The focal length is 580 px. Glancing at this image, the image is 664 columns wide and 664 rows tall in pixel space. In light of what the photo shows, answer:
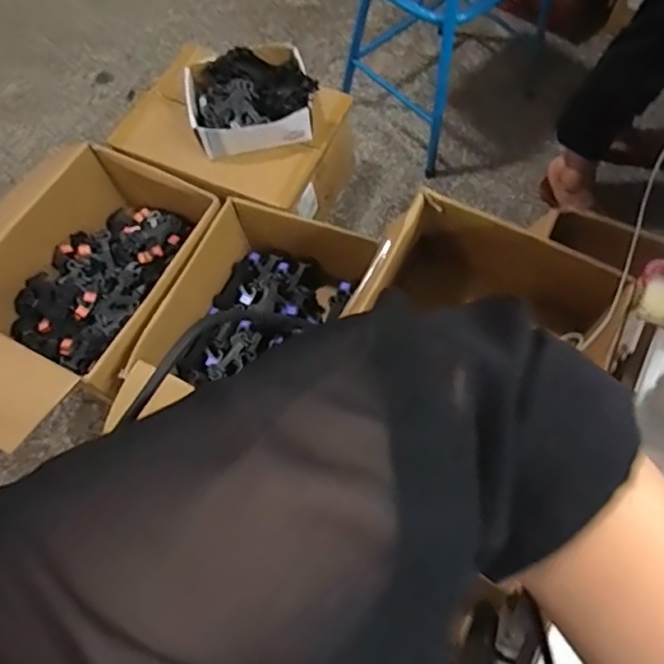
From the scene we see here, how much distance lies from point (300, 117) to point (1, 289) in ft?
2.18

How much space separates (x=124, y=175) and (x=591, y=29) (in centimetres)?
124.3

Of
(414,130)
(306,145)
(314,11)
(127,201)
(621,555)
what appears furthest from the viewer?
(314,11)

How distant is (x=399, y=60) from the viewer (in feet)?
4.84

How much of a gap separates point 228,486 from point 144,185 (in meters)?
1.20

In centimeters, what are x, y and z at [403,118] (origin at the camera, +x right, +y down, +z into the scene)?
(18.2, -53.4, 142.1)

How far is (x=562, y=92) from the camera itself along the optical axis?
4.462 feet

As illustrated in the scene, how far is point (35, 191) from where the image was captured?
1.17 metres

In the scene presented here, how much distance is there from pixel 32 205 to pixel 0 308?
0.21 m

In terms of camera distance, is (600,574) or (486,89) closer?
(600,574)

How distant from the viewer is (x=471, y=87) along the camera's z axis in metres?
1.47

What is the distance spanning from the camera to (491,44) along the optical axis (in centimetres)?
154.6

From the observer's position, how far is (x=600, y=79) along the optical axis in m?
1.01

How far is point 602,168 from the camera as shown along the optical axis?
137.5 centimetres

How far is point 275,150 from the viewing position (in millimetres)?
1151

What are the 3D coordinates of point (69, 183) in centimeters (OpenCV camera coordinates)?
(-51.6, -29.3, 115.6)

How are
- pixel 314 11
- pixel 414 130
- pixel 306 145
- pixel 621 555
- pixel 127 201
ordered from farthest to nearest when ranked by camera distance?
pixel 314 11 > pixel 414 130 > pixel 127 201 > pixel 306 145 > pixel 621 555

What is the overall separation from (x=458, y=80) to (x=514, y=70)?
15.2 centimetres

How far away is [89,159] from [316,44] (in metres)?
0.69

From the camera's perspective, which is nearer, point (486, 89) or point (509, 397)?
point (509, 397)

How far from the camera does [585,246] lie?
3.318 feet

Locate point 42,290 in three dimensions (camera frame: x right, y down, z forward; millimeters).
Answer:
(-584, -85, 1195)

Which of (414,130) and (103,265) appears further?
(414,130)
